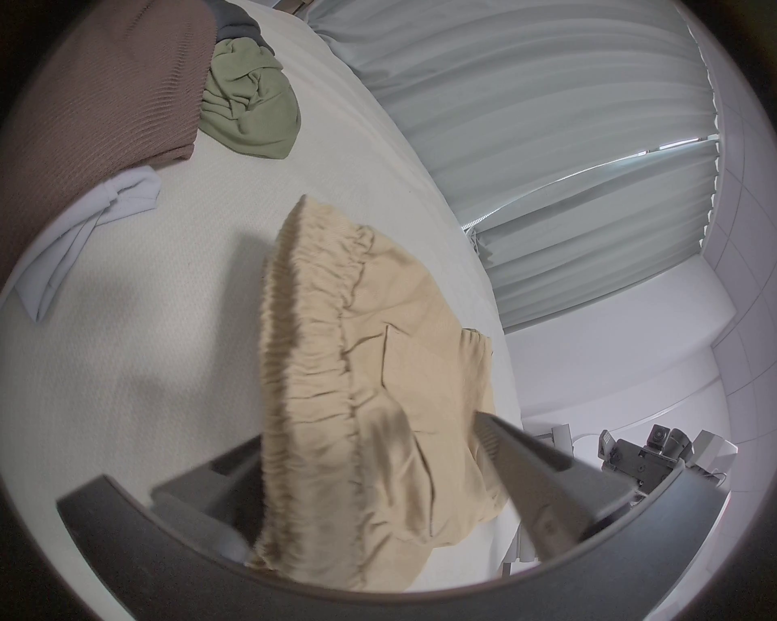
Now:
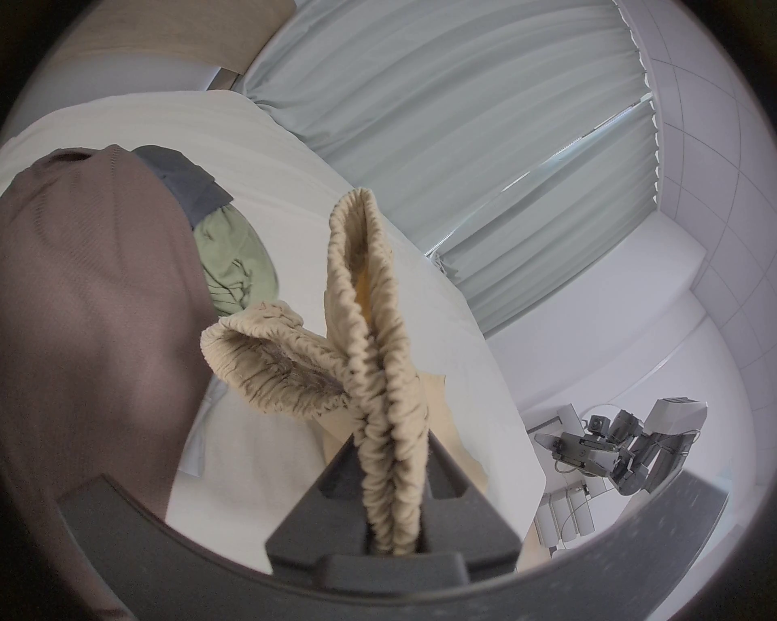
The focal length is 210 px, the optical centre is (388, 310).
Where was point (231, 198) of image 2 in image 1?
[271, 51]
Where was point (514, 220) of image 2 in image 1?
[563, 215]
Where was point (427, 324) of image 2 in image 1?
[460, 283]
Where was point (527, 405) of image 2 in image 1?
[525, 413]
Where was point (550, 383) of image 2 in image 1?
[554, 397]
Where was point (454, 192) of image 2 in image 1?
[508, 167]
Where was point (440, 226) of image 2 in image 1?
[486, 200]
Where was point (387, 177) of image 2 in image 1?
[440, 133]
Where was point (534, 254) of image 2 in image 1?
[573, 258]
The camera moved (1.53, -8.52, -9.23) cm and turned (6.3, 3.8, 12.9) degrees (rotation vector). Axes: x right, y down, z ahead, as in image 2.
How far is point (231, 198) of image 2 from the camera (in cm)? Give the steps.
Same point in image 1: (271, 51)
Lens distortion: too large to triangulate
Depth by eye ~ 21.9 cm
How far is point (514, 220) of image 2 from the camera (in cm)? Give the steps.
Same point in image 1: (563, 215)
Lens distortion: too large to triangulate
Depth by eye ~ 121.6 cm
